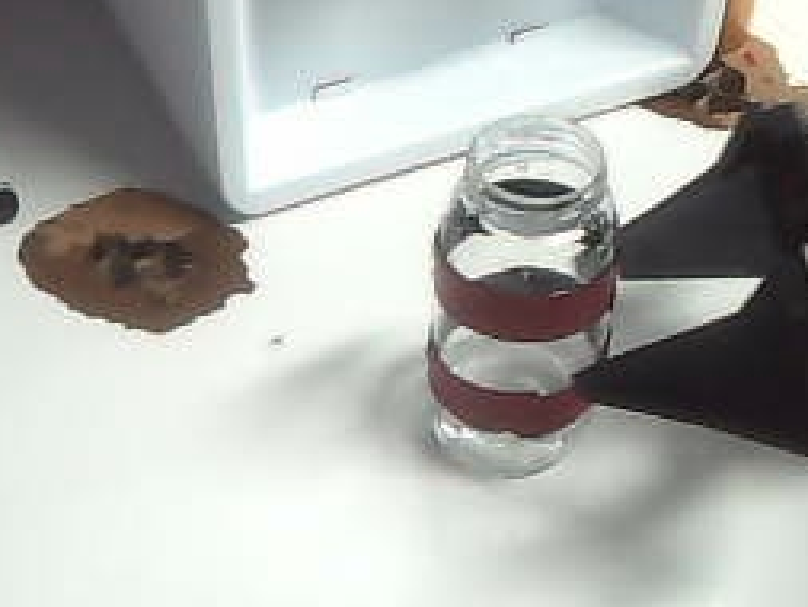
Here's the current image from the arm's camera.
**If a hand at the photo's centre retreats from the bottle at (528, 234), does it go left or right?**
Left.

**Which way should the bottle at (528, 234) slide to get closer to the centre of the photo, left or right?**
Left.

